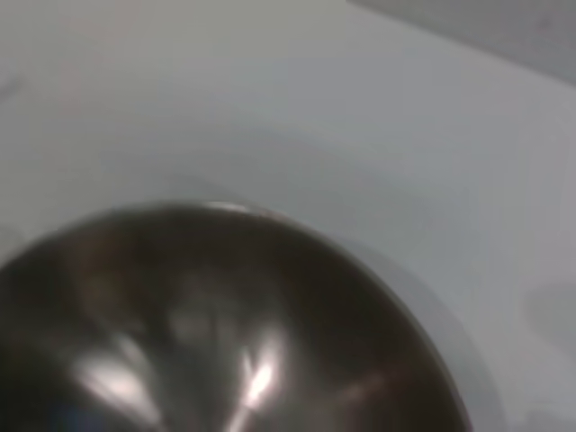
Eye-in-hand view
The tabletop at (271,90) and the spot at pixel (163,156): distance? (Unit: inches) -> roughly 3.3in
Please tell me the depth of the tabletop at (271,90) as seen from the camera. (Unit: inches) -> roughly 14.2in
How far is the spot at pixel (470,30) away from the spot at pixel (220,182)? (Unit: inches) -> roughly 8.2in
